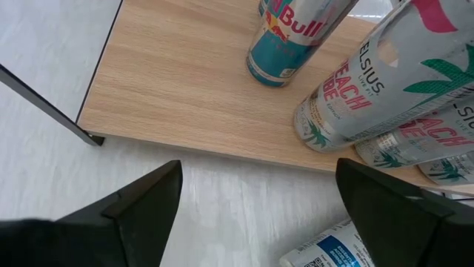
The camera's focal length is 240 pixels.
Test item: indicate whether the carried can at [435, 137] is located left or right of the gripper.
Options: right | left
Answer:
right
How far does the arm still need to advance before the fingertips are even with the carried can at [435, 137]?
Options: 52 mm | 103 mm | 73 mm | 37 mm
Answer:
52 mm
